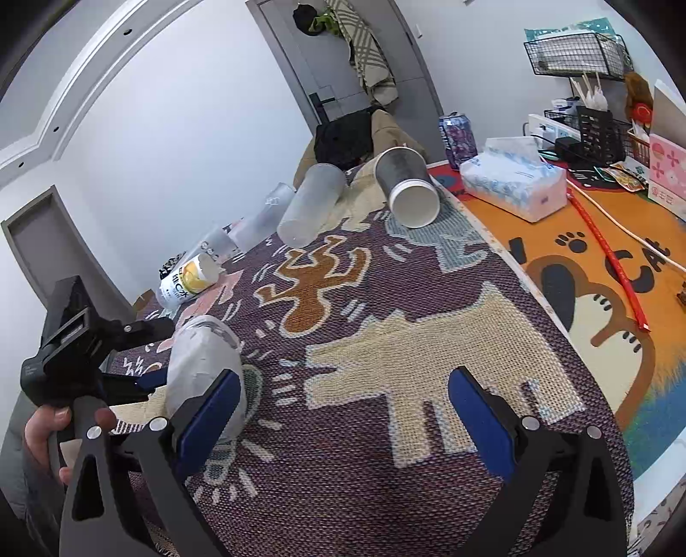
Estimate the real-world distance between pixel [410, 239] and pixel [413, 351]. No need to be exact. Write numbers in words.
sixteen centimetres
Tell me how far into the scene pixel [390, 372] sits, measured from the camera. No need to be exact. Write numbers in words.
eighteen centimetres
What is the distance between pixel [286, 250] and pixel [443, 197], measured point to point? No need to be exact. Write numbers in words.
twenty-six centimetres
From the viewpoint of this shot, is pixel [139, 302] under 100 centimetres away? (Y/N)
N
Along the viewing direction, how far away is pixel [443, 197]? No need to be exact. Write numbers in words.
thirty-five centimetres
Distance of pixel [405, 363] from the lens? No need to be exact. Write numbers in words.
eighteen centimetres
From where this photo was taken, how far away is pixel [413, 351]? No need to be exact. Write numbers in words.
nineteen centimetres
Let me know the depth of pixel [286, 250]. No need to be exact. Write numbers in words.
forty-two centimetres
